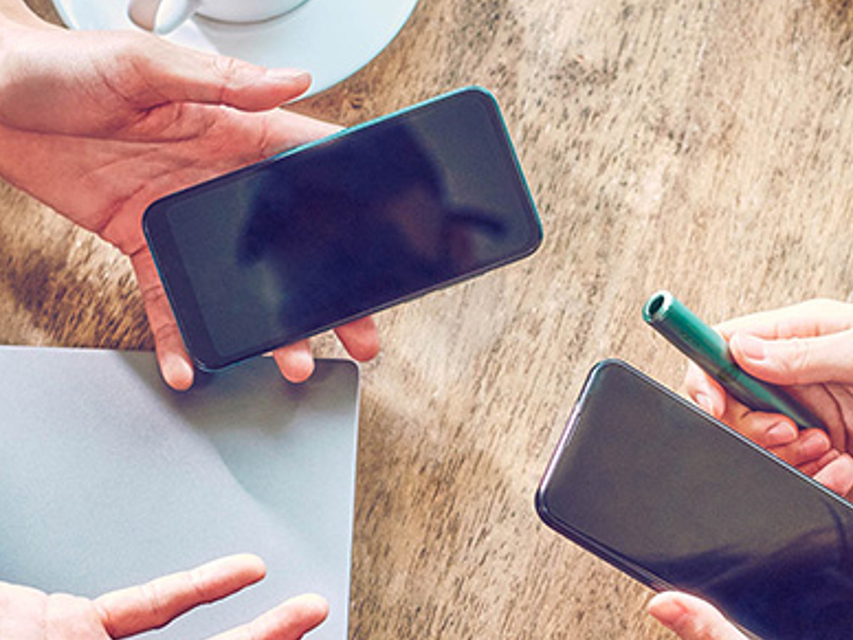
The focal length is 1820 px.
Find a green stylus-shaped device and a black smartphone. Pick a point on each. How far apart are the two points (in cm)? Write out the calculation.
Green stylus-shaped device: pixel (719, 359), depth ~ 69.9 cm
Black smartphone: pixel (341, 227), depth ~ 69.3 cm
Difference across the image ~ 15.3 cm
Depth difference = 69.9 - 69.3 = 0.6 cm
Distance = sqrt(difference across the image**2 + depth difference**2) = sqrt(15.3**2 + 0.6**2) = 15.3 cm
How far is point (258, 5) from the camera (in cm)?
71.4
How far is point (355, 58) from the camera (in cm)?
73.1
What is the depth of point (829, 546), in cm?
69.2
